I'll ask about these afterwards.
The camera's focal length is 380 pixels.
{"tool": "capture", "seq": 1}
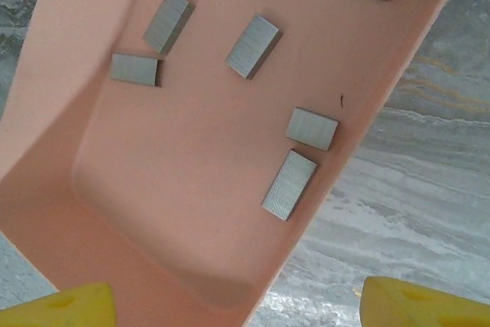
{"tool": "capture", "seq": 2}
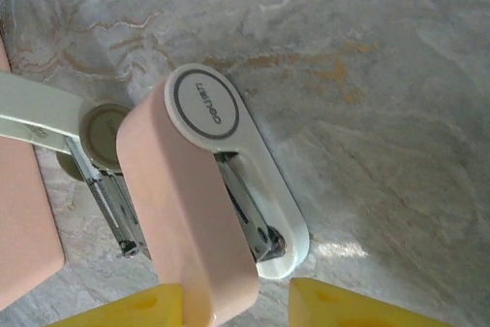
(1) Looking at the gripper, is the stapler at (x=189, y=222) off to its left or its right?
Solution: Left
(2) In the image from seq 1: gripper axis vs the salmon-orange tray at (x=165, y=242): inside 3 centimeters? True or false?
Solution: False
